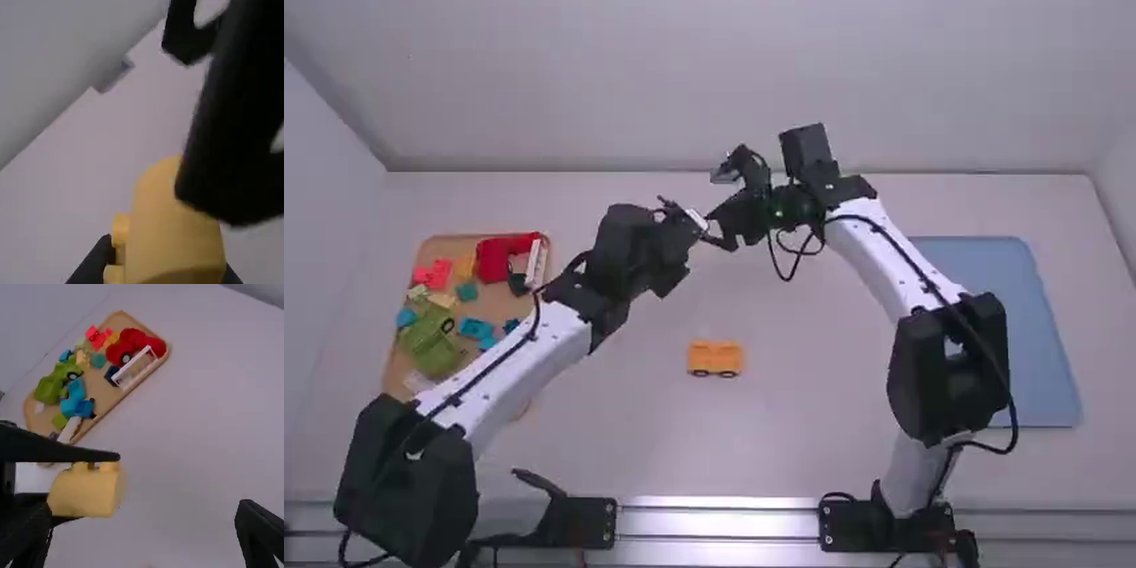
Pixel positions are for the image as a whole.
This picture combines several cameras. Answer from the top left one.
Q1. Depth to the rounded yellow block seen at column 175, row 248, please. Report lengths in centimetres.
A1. Depth: 5.5 cm.

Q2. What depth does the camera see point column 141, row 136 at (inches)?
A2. The depth is 14.6 in.

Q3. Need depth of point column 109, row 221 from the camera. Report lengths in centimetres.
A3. 33.4 cm or so.

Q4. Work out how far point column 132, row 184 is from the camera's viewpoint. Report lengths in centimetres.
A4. Point column 132, row 184 sits about 34.5 cm away.

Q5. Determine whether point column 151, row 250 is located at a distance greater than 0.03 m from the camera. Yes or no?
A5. Yes.

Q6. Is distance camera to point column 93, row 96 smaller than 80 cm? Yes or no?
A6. Yes.

